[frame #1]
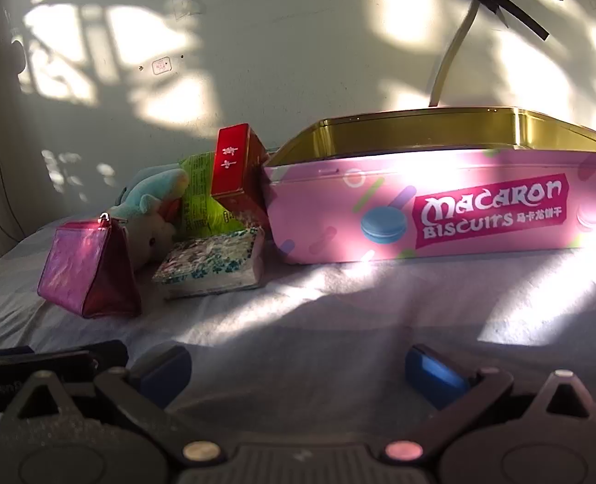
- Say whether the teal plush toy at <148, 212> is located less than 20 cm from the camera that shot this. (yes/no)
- no
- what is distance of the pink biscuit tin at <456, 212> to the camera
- 19.7 cm
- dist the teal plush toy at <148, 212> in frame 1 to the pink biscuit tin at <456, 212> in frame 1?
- 23.5 cm
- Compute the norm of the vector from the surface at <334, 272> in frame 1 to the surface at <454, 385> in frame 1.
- 13.8 cm
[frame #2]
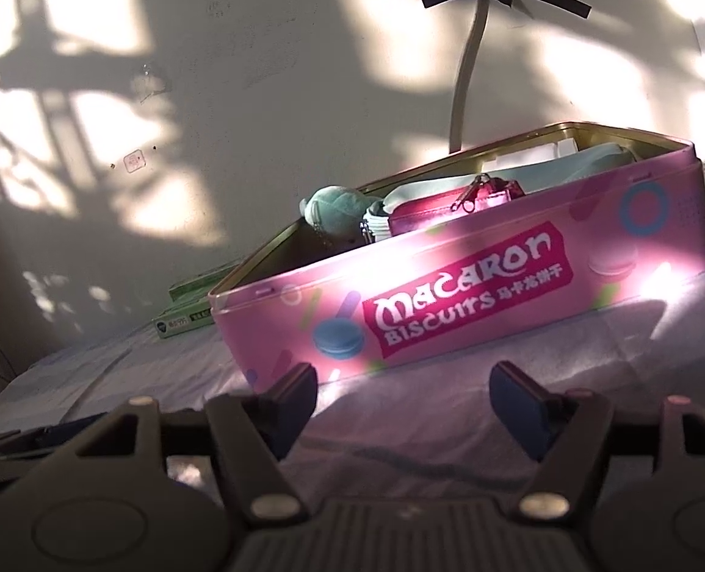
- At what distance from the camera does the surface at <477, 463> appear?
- 16.2 cm
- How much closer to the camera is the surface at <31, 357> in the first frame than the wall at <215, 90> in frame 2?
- 39.0 cm
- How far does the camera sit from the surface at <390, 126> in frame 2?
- 49.6 cm
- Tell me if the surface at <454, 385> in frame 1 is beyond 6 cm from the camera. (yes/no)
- yes
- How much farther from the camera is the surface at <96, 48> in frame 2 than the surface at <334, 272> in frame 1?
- 26.6 cm
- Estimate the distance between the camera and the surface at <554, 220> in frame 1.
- 18.1 cm
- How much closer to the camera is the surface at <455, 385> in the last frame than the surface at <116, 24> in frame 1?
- 21.3 cm
